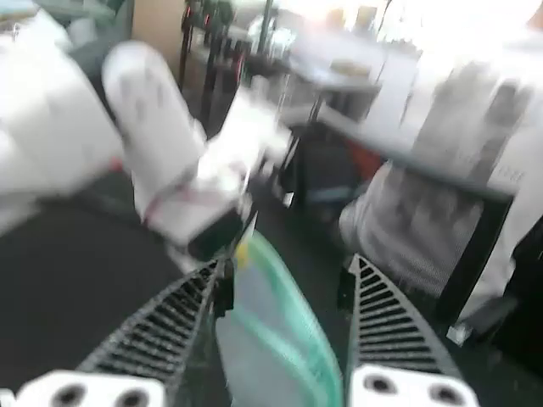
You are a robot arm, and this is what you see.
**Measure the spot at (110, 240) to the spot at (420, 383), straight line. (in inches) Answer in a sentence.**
It comes to 19.7 inches.

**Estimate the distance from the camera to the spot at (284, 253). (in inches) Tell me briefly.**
Somewhere near 22.2 inches.

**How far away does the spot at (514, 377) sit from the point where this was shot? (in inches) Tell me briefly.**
Looks like 17.7 inches.

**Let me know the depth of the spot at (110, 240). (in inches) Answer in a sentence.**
That's 20.3 inches.

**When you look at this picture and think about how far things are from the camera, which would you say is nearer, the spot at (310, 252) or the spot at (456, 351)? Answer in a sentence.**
The spot at (456, 351) is nearer the lens.

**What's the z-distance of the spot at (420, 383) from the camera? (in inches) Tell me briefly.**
Looks like 2.9 inches.

